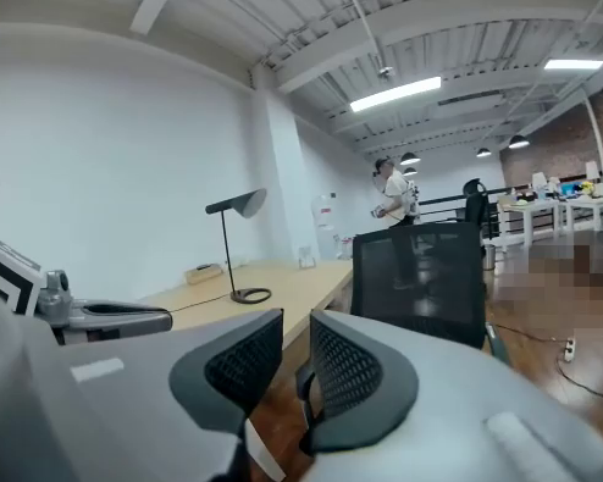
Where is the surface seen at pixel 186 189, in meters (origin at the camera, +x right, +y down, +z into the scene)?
(-0.871, -0.367, 1.214)

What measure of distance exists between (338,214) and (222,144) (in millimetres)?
2408

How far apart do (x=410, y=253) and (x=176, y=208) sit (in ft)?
4.705

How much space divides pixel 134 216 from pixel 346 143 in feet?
14.792

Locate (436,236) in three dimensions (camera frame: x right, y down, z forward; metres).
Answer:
(0.486, -0.006, 0.580)

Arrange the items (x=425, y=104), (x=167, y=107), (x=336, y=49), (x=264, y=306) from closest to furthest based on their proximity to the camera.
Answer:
(x=264, y=306), (x=167, y=107), (x=336, y=49), (x=425, y=104)

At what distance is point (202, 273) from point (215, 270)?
0.346ft

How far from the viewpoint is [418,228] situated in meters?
0.627

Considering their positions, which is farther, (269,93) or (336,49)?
(269,93)

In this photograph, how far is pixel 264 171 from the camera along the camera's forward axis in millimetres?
1792

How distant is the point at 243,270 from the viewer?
136.1 centimetres

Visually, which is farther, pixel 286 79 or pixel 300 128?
pixel 300 128

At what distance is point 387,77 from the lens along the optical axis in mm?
1441

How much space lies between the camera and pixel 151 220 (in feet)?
3.348

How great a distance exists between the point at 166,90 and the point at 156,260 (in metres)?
1.329

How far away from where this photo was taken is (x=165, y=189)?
1085 mm

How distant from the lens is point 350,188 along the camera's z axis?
399.8cm

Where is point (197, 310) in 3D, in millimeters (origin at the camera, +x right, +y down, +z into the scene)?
(-459, 319, 744)

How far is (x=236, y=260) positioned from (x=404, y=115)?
436.1cm

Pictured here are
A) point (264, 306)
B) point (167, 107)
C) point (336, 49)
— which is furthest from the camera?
point (336, 49)

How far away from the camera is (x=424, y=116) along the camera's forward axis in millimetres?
3171

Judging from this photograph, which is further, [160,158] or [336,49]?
[336,49]

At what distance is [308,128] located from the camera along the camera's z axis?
2722 millimetres
